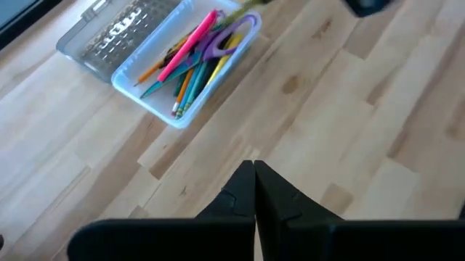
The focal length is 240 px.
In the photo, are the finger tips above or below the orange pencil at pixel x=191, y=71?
Below
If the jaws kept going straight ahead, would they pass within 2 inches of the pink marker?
No
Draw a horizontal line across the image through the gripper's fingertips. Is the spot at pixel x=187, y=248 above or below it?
Below
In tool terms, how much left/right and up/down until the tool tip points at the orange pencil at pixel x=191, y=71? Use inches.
Left 3.0 inches, then up 0.8 inches
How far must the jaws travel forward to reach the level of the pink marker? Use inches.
~11.4 inches
